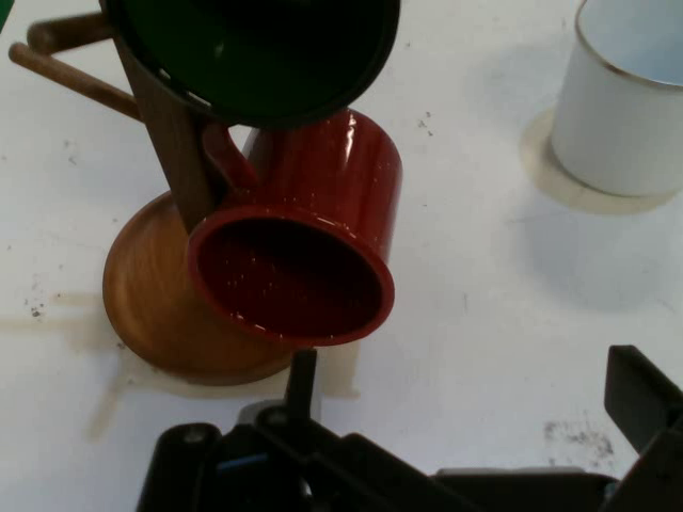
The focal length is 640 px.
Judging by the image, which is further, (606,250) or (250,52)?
(606,250)

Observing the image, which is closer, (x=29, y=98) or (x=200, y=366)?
(x=200, y=366)

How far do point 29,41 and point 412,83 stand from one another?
364 mm

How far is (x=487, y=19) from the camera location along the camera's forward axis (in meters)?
0.555

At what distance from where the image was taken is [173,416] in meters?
0.358

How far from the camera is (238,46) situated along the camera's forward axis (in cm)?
24.7

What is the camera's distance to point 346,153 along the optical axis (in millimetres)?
308

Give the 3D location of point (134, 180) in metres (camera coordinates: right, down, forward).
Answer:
(-0.147, -0.053, 0.461)

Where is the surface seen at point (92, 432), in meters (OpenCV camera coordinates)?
(-0.136, 0.097, 0.355)

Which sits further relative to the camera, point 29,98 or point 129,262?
point 29,98

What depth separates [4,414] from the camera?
0.363 metres

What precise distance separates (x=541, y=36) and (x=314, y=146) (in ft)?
1.051

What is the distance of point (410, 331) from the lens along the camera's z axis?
0.382 m

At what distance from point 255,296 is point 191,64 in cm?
14.6

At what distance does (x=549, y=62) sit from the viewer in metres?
0.518

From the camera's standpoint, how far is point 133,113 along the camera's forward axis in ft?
0.963

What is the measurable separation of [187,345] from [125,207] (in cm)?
13.2

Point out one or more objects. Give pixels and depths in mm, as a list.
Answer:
- green mug (255, 53): 246 mm
- white mug (629, 106): 375 mm
